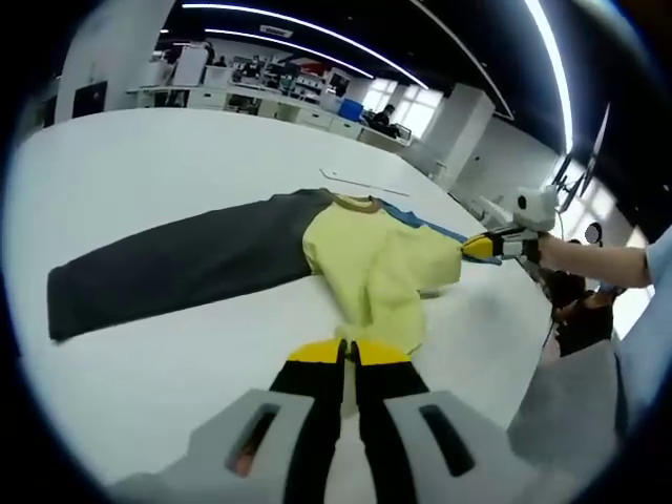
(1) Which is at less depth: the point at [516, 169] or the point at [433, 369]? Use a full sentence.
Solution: Measured from the camera, the closer of the point at [516, 169] and the point at [433, 369] is the point at [433, 369].
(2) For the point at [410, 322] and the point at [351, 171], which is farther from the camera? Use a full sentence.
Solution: Between the point at [410, 322] and the point at [351, 171], the greater distance from the camera belongs to the point at [351, 171].
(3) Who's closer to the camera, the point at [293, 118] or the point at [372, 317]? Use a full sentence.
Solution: Between the point at [372, 317] and the point at [293, 118], the nearer to the camera turns out to be the point at [372, 317].
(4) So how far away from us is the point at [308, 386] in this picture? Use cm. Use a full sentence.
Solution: The photo places the point at [308, 386] at a depth of 6.7 centimetres.
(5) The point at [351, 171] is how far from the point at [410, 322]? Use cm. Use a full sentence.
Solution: The distance from the point at [410, 322] to the point at [351, 171] is 48.5 centimetres.
